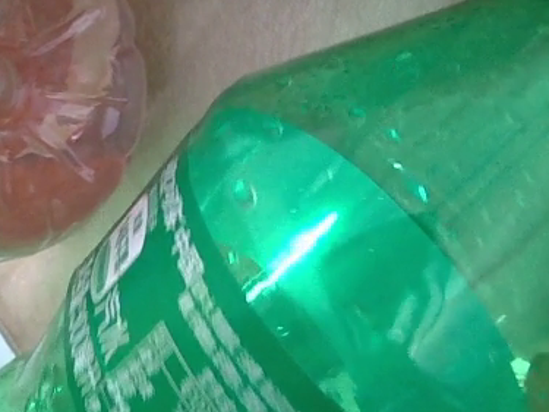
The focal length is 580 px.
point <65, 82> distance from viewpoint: 9.1 centimetres.
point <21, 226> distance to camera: 8.6 centimetres.
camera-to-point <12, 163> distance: 8.2 centimetres.
